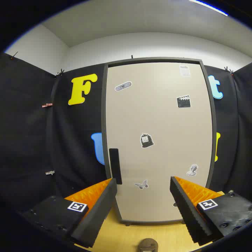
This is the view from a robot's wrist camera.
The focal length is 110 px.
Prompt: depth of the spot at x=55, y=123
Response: 37.4 inches.

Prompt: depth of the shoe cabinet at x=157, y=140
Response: 14.3 inches.

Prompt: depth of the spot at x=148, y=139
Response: 14.6 inches.

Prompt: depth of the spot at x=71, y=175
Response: 35.4 inches.

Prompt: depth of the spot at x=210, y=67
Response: 28.5 inches.

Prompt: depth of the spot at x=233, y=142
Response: 24.9 inches.

